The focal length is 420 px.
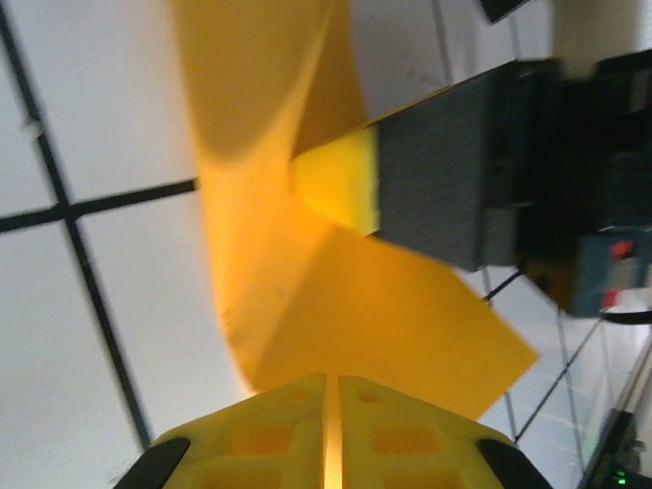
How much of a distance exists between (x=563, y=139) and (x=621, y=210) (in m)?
0.03

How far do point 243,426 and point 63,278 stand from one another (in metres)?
0.07

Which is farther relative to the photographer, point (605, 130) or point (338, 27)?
point (338, 27)

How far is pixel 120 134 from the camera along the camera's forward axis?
0.375 feet

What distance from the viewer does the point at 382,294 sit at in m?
0.17

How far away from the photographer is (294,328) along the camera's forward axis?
0.15 m

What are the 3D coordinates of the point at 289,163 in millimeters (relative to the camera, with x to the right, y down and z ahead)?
(-13, -29, 151)

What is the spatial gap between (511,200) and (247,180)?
0.09 meters

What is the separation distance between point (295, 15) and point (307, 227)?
0.08 m

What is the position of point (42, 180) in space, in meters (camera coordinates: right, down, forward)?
(-0.070, -0.016, 0.102)

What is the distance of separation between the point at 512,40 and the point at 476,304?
0.22 metres

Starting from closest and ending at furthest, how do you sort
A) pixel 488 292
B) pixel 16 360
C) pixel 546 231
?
pixel 16 360 → pixel 546 231 → pixel 488 292

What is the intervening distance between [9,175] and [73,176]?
0.01m

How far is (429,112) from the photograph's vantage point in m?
0.12

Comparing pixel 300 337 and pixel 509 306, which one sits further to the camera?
pixel 509 306

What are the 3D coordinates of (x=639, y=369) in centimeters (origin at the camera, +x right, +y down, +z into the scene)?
(37.9, 15.0, 49.5)

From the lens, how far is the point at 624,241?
103 millimetres

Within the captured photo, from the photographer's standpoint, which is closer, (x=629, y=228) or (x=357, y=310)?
(x=629, y=228)

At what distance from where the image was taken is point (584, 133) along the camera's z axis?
0.374ft

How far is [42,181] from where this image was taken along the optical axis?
102 millimetres

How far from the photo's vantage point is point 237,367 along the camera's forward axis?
136mm

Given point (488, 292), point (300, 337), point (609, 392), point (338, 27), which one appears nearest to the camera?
point (300, 337)

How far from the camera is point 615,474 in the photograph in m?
0.37
